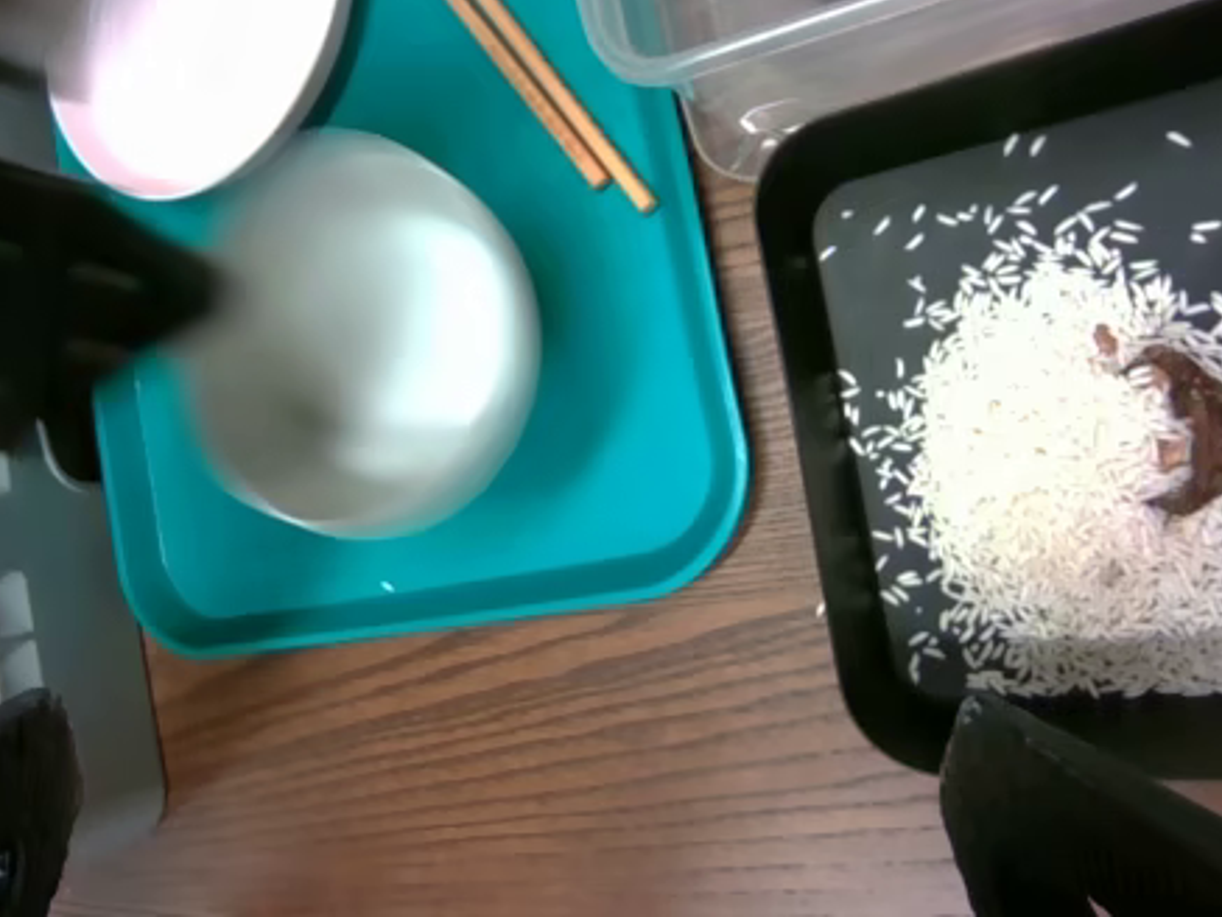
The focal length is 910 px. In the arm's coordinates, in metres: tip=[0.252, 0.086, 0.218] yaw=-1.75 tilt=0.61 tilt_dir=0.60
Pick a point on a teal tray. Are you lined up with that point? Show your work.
Teal tray: at (599, 524)
Going straight down, the gripper lands at: (810, 518)
Gap right in the picture ≈ -0.076 m
Gap up in the picture ≈ -0.008 m
Picture right, in the arm's axes = (cos(yaw), sin(yaw)) = (cos(-1.75), sin(-1.75)) = (-0.178, -0.984)
Picture up, in the arm's axes = (-sin(yaw), cos(yaw)) = (0.984, -0.178)
Move = gap right × picture right + gap up × picture up = -0.076 × (-0.178, -0.984) + (-0.008) × (0.984, -0.178) = (0.006, 0.076) m
New position = tip + move = (0.252, 0.086) + (0.006, 0.076) = (0.258, 0.162) m
Distance to move = √(0.006² + 0.076²) = 0.076 m
Lined up (within 0.02 m)? 0.076 ≥ 0.02, so no
